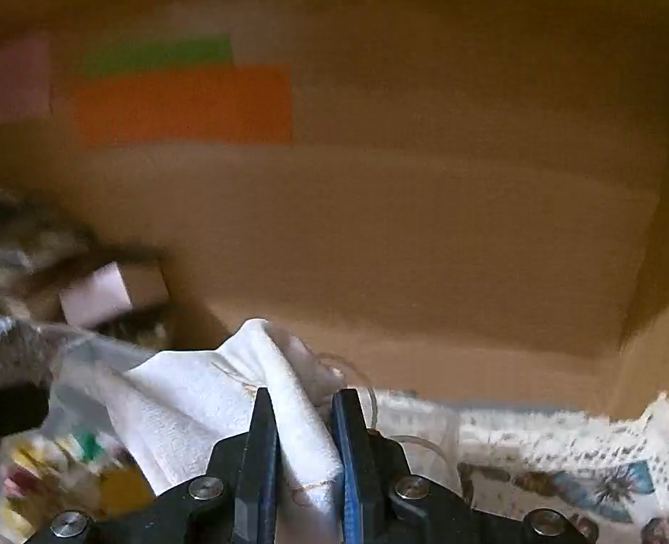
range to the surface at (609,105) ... 27.7 centimetres
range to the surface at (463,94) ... 29.7 centimetres
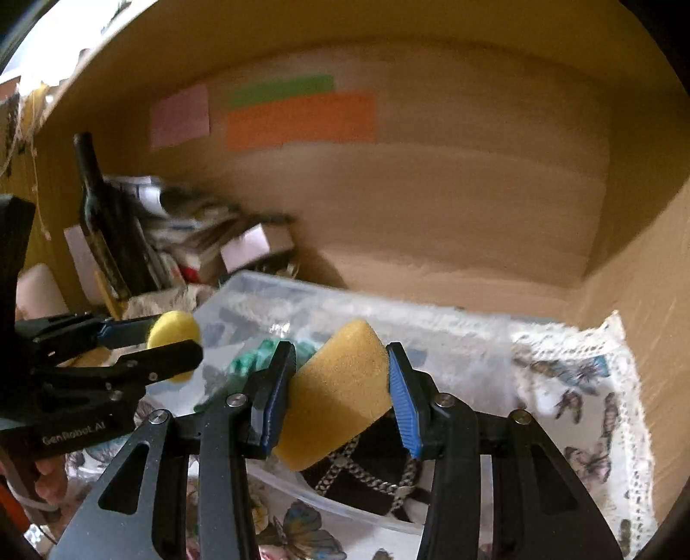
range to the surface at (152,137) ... 33.2 centimetres
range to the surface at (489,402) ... 19.1 centimetres
